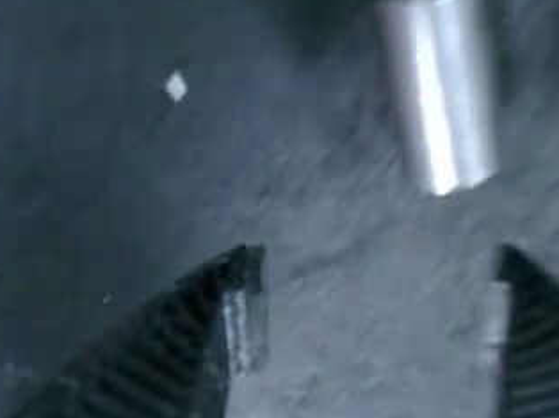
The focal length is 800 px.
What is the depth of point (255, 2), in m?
0.135
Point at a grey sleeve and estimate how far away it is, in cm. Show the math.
Position in the image: (437, 79)
Endpoints: (393, 83), (496, 65)
Size in pixels = √((496 − 393)² + (83 − 65)²) = 105 px
Actual size ≈ 1.7 cm
Depth = focal length × actual size / size in pixels = 800 × 1.7 / 105 = 13.0 cm
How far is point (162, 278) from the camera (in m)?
0.171
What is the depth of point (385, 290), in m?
0.168
